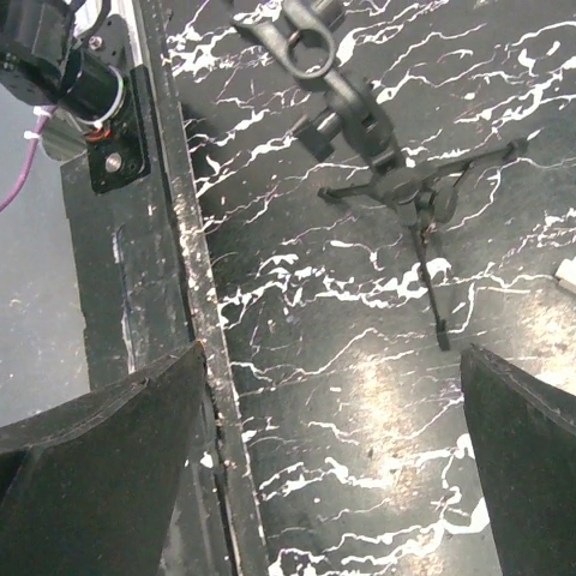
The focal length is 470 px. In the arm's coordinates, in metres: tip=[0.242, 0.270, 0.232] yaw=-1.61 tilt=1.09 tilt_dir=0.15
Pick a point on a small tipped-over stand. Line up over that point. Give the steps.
Small tipped-over stand: at (354, 105)
Where the gripper would land: (429, 372)
Offset right in the picture: about 0.003 m
Offset up in the picture: about 0.095 m
Picture right, in the arm's axes = (cos(yaw), sin(yaw)) = (cos(-1.61), sin(-1.61)) = (-0.039, -0.999)
Picture up, in the arm's axes = (-sin(yaw), cos(yaw)) = (0.999, -0.039)
Move = offset right * picture right + offset up * picture up = 0.003 * (-0.039, -0.999) + 0.095 * (0.999, -0.039) = (0.095, -0.007) m
New position = tip + move = (0.242, 0.270) + (0.095, -0.007) = (0.337, 0.263) m
Length of the move = sqrt(0.095^2 + (-0.007)^2) = 0.095 m
Lined up before the move (within 0.02 m)? 0.095 >= 0.02, so no
